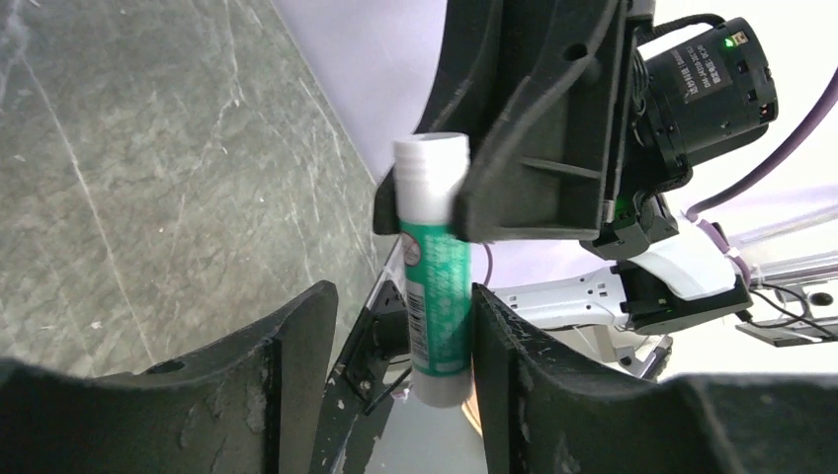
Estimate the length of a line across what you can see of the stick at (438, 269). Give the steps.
Physical size ≈ 1.8 cm
Opposite edges: (405, 271), (470, 269)
Apparent size = √((470 − 405)² + (271 − 269)²) = 65 px
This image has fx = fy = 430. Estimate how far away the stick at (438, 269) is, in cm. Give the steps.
Depth = focal length × physical size / apparent size = 430 × 1.8 / 65 = 11.9 cm
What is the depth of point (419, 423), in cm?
67.2
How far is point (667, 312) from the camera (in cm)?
46.5
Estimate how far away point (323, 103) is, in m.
0.682
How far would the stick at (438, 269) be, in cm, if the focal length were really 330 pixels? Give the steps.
Depth = focal length × physical size / apparent size = 330 × 1.8 / 65 = 9.1 cm
